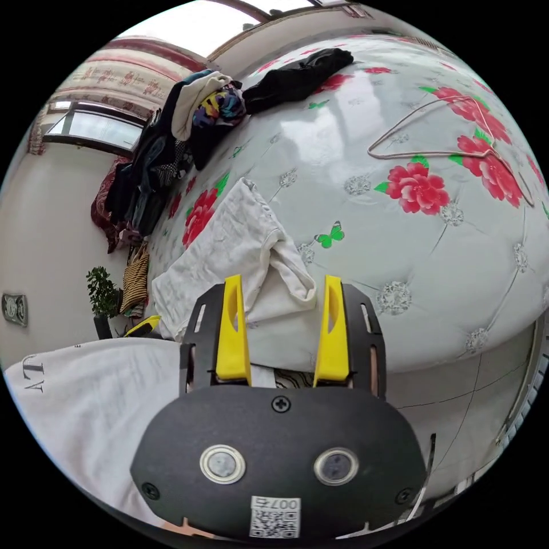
Which is the far one, point (300, 298) or point (298, 143)?
A: point (300, 298)
B: point (298, 143)
B
Say the depth of point (270, 164).
A: 0.164 m
B: 0.789 m
C: 0.467 m
D: 0.277 m
D
Please report the distance between the lens and point (281, 215).
A: 0.243 m
B: 0.430 m
A
Distance of point (295, 274) from camera < 0.1 m?
A: Yes
B: No
B
